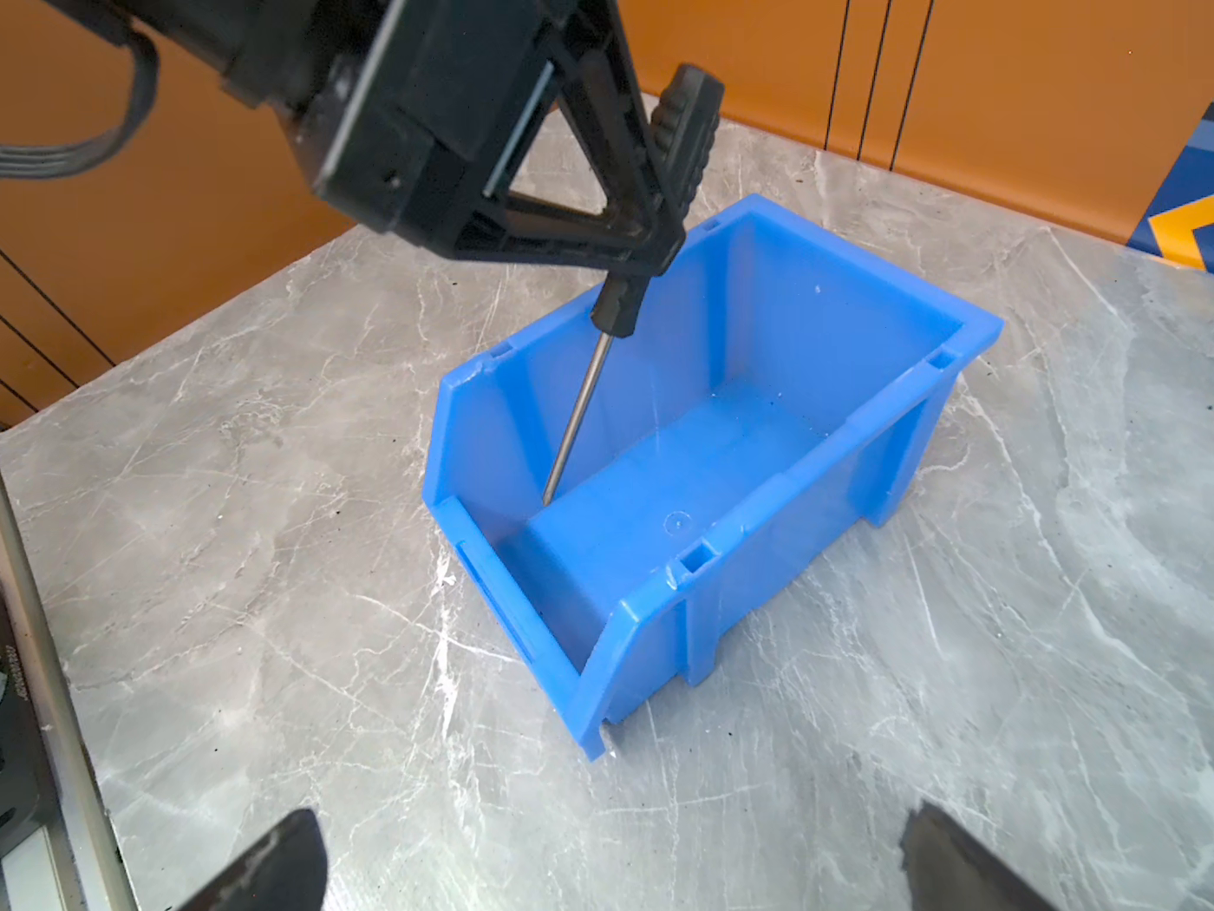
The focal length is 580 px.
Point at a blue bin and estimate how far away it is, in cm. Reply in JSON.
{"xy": [757, 428], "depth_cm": 37.8}
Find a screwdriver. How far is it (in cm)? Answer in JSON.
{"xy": [688, 110], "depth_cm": 17.2}
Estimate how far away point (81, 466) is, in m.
0.445
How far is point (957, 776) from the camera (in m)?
0.257
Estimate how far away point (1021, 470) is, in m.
0.338
